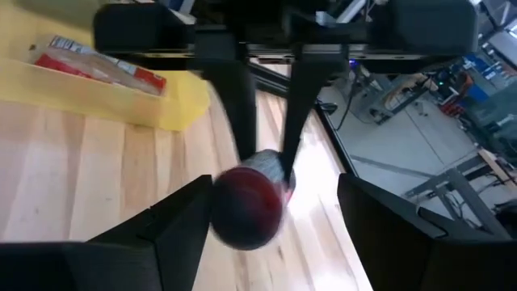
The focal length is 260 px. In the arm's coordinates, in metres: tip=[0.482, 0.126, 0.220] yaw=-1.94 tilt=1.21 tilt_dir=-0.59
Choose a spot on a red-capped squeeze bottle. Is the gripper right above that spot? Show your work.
Red-capped squeeze bottle: at (252, 191)
Spot straight below the gripper: (282, 189)
Error right in the image: about -0.012 m
Error up in the image: about -0.002 m
Image right, in the arm's axes = (cos(yaw), sin(yaw)) = (cos(-1.94), sin(-1.94)) = (-0.361, -0.933)
Image up, in the arm's axes = (-sin(yaw), cos(yaw)) = (0.933, -0.361)
Move = error right * image right + error up * image up = -0.012 * (-0.361, -0.933) + (-0.002) * (0.933, -0.361) = (0.002, 0.012) m
Goal = tip + move = (0.482, 0.126) + (0.002, 0.012) = (0.484, 0.138) m
Distance to move = sqrt(0.002^2 + 0.012^2) = 0.012 m
Lined up (within 0.02 m)? 0.012 < 0.02, so yes
